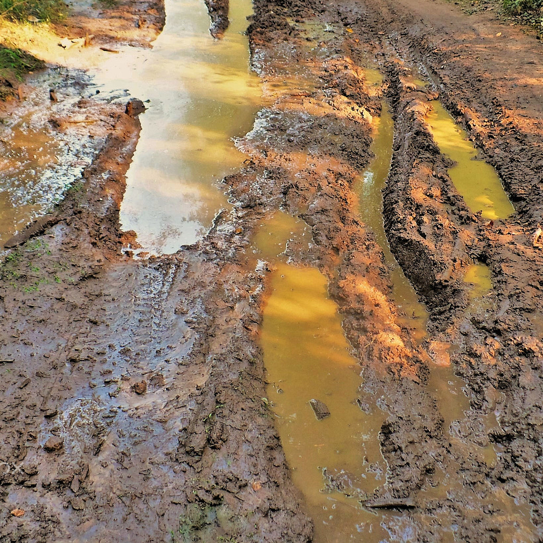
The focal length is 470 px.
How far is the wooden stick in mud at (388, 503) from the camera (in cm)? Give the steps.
Edge pixels: (362, 503), (415, 502)
True size ≈ 33.6 cm
Apparent size = √((415 − 362)² + (503 − 502)²) = 53 px
Depth = focal length × true size / apparent size = 470 × 33.6 / 53 = 298.0 cm
